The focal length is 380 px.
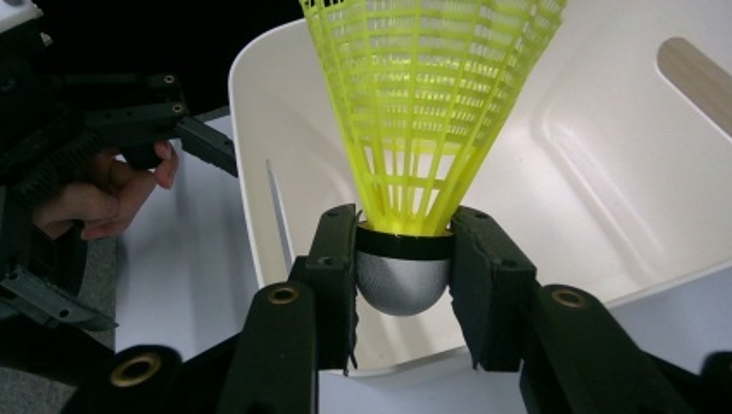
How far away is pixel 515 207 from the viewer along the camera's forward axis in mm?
294

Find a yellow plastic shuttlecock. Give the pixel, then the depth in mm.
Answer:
[427,111], 79 mm

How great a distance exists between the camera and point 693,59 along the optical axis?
21.6cm

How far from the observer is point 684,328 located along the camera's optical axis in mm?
243

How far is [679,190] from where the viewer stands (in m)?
0.242

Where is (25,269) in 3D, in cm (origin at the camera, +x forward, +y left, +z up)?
(15.2, 13.9, -2.6)

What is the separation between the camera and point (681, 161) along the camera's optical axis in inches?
9.29

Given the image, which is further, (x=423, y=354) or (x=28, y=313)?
(x=423, y=354)

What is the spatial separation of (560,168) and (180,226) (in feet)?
1.050

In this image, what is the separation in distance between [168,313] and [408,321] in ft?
0.589

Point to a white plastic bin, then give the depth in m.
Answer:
[596, 173], 0.295 m

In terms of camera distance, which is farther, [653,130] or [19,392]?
[19,392]

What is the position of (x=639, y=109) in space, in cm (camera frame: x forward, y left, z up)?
(25.4, -18.7, 6.6)

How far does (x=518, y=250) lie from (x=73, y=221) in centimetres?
27.9

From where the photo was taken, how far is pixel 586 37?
0.260m

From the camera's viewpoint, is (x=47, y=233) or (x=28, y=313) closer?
(x=28, y=313)

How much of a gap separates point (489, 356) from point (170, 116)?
20.0 centimetres

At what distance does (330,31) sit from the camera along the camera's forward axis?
3.07 inches

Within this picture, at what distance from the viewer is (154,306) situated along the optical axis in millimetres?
285
